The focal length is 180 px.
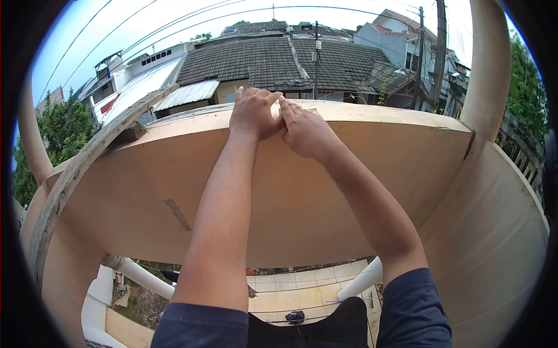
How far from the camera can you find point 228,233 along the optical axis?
0.183m

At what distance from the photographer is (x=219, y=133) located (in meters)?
0.387

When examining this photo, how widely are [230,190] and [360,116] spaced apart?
0.372 metres

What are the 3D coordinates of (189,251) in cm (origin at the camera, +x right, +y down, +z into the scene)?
(-10.5, 8.6, 16.3)

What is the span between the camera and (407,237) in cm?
22.9

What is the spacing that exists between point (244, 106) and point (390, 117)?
391 mm

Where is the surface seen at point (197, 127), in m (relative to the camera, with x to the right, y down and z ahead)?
(-0.211, -0.113, 0.382)

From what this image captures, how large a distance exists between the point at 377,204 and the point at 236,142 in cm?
26.0

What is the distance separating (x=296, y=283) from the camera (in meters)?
3.089

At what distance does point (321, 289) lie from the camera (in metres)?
2.767

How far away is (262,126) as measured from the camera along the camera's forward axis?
1.135 feet

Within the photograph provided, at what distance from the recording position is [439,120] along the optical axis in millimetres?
483

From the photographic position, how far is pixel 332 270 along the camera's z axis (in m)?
3.252

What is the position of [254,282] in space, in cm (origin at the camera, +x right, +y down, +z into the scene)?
(-60.1, 215.5, 305.3)

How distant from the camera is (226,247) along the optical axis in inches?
6.86
